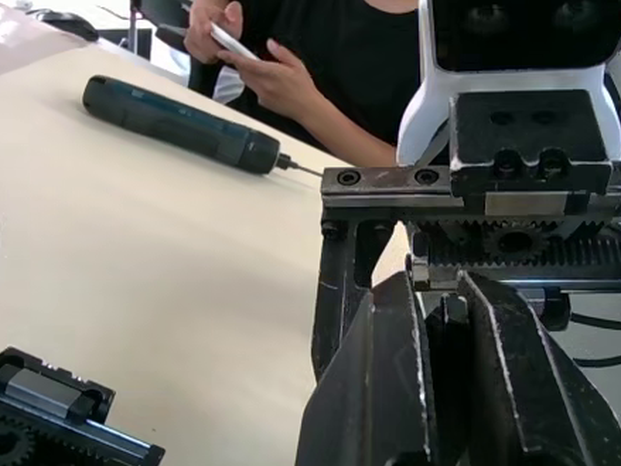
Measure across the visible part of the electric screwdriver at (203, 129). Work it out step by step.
True size ≈ 3.8 cm
Endpoints: (195, 152), (209, 113)
Size in pixels = √((209 − 195)² + (152 − 113)²) = 41 px
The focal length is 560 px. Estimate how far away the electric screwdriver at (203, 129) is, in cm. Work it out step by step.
Depth = focal length × true size / size in pixels = 560 × 3.8 / 41 = 51.9 cm
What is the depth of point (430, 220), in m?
0.137
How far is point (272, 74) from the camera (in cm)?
88.8
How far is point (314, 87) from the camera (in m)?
0.911
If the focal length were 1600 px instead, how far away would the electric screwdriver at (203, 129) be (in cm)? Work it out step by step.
Depth = focal length × true size / size in pixels = 1600 × 3.8 / 41 = 148.3 cm
